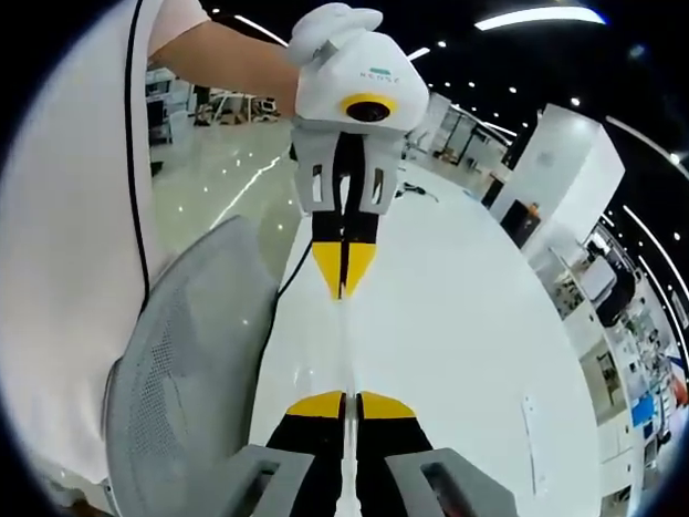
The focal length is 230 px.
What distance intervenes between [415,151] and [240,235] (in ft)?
20.467

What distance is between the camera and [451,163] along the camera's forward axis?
5411 mm

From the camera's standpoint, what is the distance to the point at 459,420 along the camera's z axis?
0.306m

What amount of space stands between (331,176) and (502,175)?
385.5 centimetres

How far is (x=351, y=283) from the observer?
17.8cm

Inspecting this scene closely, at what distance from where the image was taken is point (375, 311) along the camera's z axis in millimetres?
449

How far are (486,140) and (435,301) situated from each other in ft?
19.720

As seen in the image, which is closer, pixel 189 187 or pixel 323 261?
pixel 323 261

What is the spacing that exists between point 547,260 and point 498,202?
1.182 metres

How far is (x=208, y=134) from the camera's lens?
3734 mm

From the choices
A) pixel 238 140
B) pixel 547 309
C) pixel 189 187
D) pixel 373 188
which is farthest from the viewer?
pixel 238 140

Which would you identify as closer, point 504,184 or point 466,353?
point 466,353

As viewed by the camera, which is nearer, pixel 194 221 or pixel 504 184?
pixel 194 221

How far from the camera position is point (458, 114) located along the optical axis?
4635mm

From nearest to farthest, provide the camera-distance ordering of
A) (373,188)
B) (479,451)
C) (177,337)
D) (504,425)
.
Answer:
(373,188) → (177,337) → (479,451) → (504,425)

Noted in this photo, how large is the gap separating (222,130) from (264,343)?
5.455m

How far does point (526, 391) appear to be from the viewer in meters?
0.380

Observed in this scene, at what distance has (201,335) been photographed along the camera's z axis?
0.825 feet

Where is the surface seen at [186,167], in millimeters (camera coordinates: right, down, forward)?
(-2257, -1358, 2612)

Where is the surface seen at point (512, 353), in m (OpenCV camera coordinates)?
(0.449, 0.243, 0.465)

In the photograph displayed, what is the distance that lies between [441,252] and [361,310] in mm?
415

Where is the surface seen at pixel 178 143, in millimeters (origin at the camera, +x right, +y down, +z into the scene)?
(-3066, -2227, 3146)

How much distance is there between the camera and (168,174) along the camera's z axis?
239.0 cm
